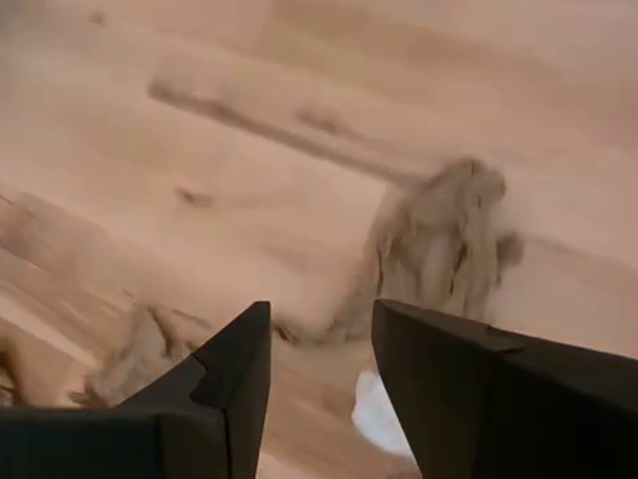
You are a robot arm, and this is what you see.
Of the spot at pixel (x=605, y=272) and the spot at pixel (x=68, y=135), the lower depth value goes to the spot at pixel (x=605, y=272).
Comparing how far the spot at pixel (x=497, y=302) and the spot at pixel (x=45, y=84) are from the camera, the nearer is the spot at pixel (x=497, y=302).
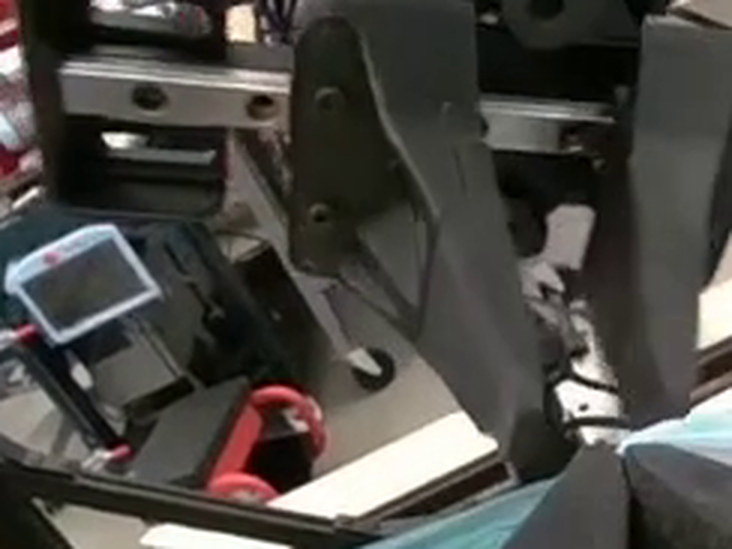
Of the spot at pixel (x=58, y=10) and the spot at pixel (x=40, y=292), the lower depth value goes to the spot at pixel (x=58, y=10).
Comparing how far the spot at pixel (x=250, y=64) and the spot at pixel (x=211, y=367) are from the camera, the nearer is the spot at pixel (x=250, y=64).
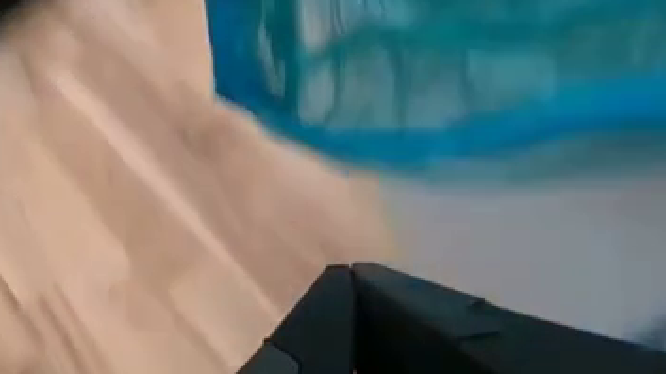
Of the spot at pixel (x=55, y=102) and the spot at pixel (x=102, y=280), the lower depth value goes to the spot at pixel (x=102, y=280).
Comparing how far the spot at pixel (x=148, y=365) and the spot at pixel (x=174, y=70) are from the camera, the nearer is the spot at pixel (x=148, y=365).
